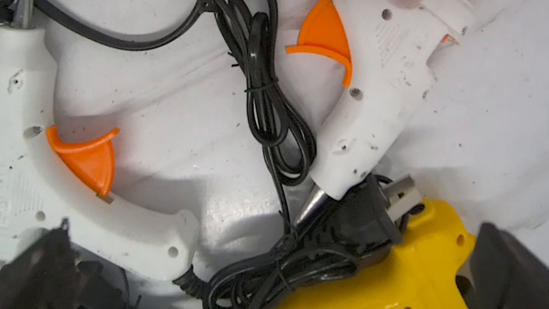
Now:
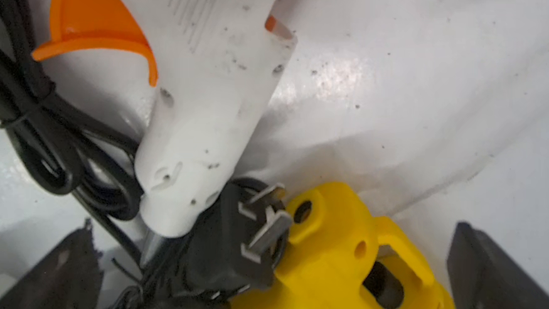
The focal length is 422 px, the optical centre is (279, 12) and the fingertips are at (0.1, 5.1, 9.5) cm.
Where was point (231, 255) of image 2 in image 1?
[380, 212]
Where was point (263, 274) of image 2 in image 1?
[397, 234]
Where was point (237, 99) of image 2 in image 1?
[400, 105]
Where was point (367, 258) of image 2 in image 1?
[464, 249]
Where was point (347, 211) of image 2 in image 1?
[450, 213]
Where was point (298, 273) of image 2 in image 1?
[415, 246]
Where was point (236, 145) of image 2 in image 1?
[391, 137]
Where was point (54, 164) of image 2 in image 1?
[270, 125]
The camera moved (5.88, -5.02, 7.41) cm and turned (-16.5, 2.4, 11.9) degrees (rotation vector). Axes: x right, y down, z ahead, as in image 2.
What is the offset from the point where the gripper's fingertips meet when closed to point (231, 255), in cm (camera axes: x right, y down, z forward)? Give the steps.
Match in image 1: (380, 212)
Lens distortion: small
Without the rotation = (380, 212) rotated by (16.5, -2.4, -11.9) degrees = (378, 57)
Parallax in y = 57 - 255 = -198 px
Pixels from centre = 57 - 12 = 45 px
Depth = (focal length × move down - pixels from centre × move ahead) / parallax = (422 × (-5.02) - 45 × 7.41) / (-198) = (-2118.44 - 333.45) / (-198) = -2451.89 / (-198) = 12.4 cm
Right of the camera ≈ -1.4 cm
Down from the camera ≈ 6.6 cm
Offset = (right, down, depth) - fingertips = (-1.4, 6.6, 12.4) - (0.1, 5.1, 9.5) = (-1.5, 1.5, 2.9) cm
Would closing now pinch that exact spot? no
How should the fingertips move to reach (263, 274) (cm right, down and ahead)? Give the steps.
Match in image 1: (397, 234)
Lens distortion: small
Without the rotation = (397, 234) rotated by (16.5, -2.4, -11.9) degrees = (395, 72)
Parallax in y = 72 - 274 = -202 px
Pixels from centre = 72 - 12 = 60 px
Depth = (focal length × move down - pixels from centre × move ahead) / parallax = (422 × (-5.02) - 60 × 7.41) / (-202) = (-2118.44 - 444.6) / (-202) = -2563.04 / (-202) = 12.7 cm
Right of the camera ≈ -0.5 cm
Down from the camera ≈ 7.3 cm
Offset = (right, down, depth) - fingertips = (-0.5, 7.3, 12.7) - (0.1, 5.1, 9.5) = (-0.6, 2.2, 3.2) cm
Would closing now pinch that exact spot? no
